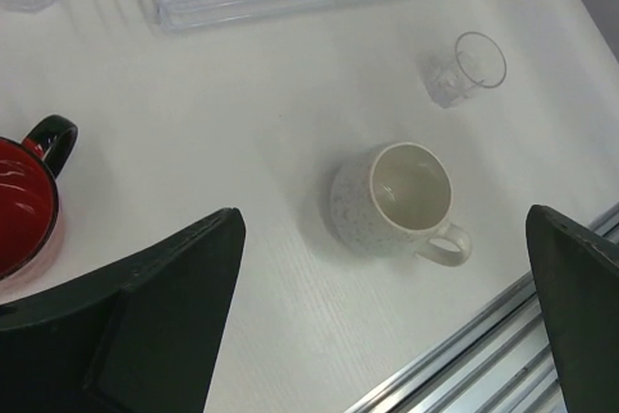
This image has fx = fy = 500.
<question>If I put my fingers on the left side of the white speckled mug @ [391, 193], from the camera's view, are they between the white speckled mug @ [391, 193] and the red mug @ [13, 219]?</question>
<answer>yes</answer>
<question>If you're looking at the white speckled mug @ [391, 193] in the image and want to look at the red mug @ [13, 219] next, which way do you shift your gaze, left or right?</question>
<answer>left</answer>
